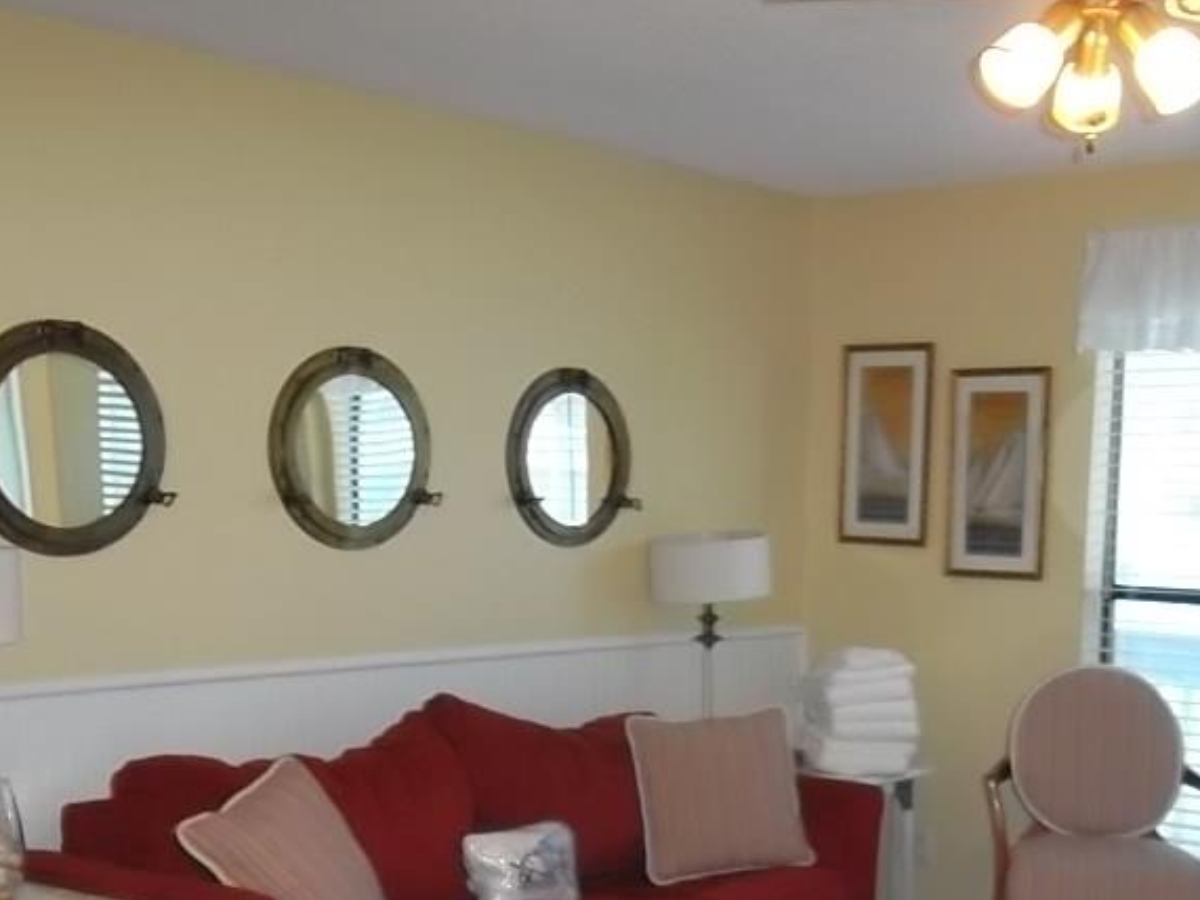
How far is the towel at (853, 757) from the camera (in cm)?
491.2
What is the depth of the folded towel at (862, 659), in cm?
487.6
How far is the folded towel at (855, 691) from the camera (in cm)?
488.5
